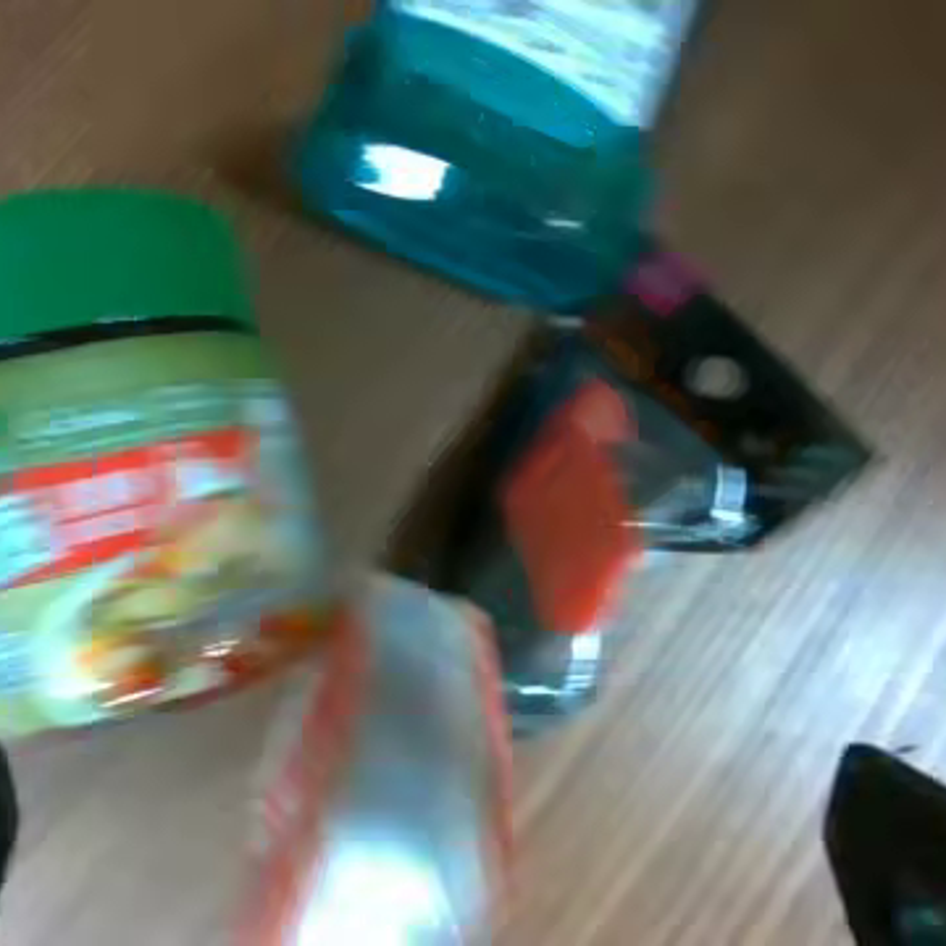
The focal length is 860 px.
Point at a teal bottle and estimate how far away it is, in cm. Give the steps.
Pixel: (471, 156)
Edge pixels: (328, 91), (649, 161)
Size in pixels = sqrt((649 - 328)**2 + (161 - 91)**2) = 329 px
Actual size ~ 6.9 cm
Depth = focal length * actual size / size in pixels = 860 * 6.9 / 329 = 18.0 cm
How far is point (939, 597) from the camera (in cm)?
23.4
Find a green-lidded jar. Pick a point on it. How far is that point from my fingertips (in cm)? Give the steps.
Where the fingertips would meet: pixel (418, 784), depth ~ 9.5 cm
Green-lidded jar: pixel (103, 471), depth ~ 12.8 cm
Forward = object depth - fingertip depth = 12.8 - 9.5 = 3.3 cm
Right of the fingertips ~ -4.8 cm
Down from the fingertips ~ -3.5 cm
Total distance = sqrt(forward**2 + right**2 + down**2) = sqrt(3.3**2 + (-4.8)**2 + (-3.5)**2) = 6.8 cm
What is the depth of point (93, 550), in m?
0.13
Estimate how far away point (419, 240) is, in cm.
18.6
